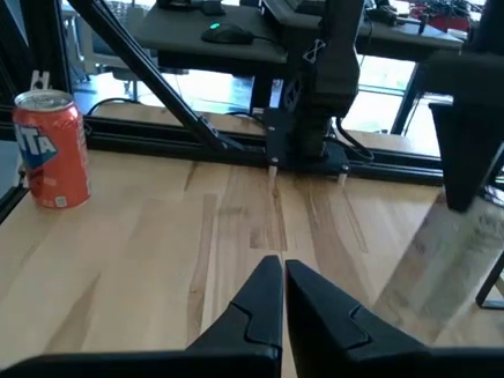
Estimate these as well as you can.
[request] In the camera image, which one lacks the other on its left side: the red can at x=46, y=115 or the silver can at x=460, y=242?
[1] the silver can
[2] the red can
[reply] [2]
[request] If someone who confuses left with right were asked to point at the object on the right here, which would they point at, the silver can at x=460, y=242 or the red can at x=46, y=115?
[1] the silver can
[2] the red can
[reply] [2]
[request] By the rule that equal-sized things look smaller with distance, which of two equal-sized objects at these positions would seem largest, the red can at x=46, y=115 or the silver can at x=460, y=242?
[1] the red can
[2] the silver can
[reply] [2]
